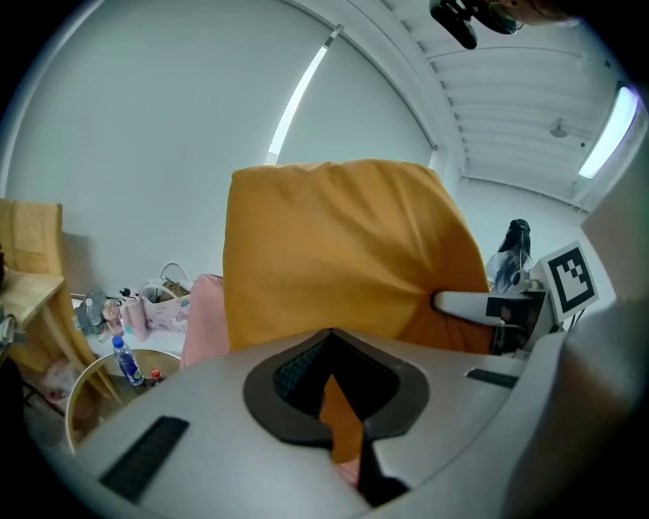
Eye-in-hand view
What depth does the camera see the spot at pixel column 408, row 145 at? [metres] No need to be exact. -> 1.20 metres
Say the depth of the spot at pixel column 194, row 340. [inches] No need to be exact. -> 11 inches
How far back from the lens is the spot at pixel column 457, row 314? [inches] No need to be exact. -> 5 inches
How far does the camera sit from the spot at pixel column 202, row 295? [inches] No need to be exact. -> 14 inches
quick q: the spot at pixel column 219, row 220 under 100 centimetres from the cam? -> yes
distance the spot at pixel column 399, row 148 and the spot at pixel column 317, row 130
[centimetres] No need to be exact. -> 86 centimetres
